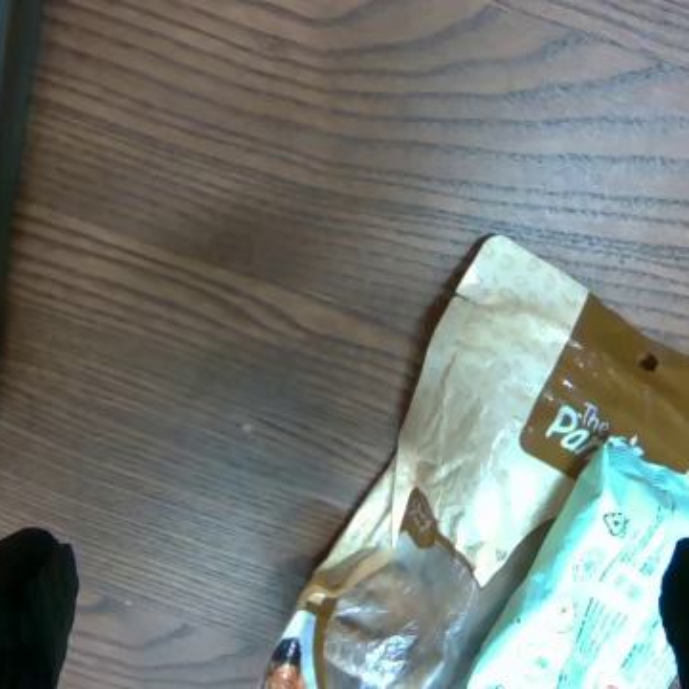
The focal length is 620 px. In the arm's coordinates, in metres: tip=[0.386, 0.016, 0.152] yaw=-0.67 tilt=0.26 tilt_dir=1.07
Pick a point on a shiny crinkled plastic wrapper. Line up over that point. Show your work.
Shiny crinkled plastic wrapper: at (546, 381)
Going straight down, the gripper lands at: (375, 354)
Gap right in the image ≈ 0.061 m
Gap up in the image ≈ -0.003 m
Image right, in the arm's axes = (cos(yaw), sin(yaw)) = (cos(-0.67), sin(-0.67)) = (0.784, -0.621)
Image up, in the arm's axes = (-sin(yaw), cos(yaw)) = (0.621, 0.784)
Move = gap right * image right + gap up * image up = 0.061 * (0.784, -0.621) + (-0.003) * (0.621, 0.784) = (0.046, -0.040) m
New position = tip + move = (0.386, 0.016) + (0.046, -0.040) = (0.432, -0.024) m
Distance to move = sqrt(0.046^2 + (-0.040)^2) = 0.061 m
Lined up before the move (within 0.02 m)? 0.061 >= 0.02, so no
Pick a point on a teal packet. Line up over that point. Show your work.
Teal packet: at (577, 638)
Going straight down, the gripper lands at: (375, 354)
Gap right in the image ≈ 0.073 m
Gap up in the image ≈ -0.089 m
Image right, in the arm's axes = (cos(yaw), sin(yaw)) = (cos(-0.67), sin(-0.67)) = (0.784, -0.621)
Image up, in the arm's axes = (-sin(yaw), cos(yaw)) = (0.621, 0.784)
Move = gap right * image right + gap up * image up = 0.073 * (0.784, -0.621) + (-0.089) * (0.621, 0.784) = (0.002, -0.115) m
New position = tip + move = (0.386, 0.016) + (0.002, -0.115) = (0.388, -0.099) m
Distance to move = sqrt(0.002^2 + (-0.115)^2) = 0.115 m
Lined up before the move (within 0.02 m)? 0.115 >= 0.02, so no
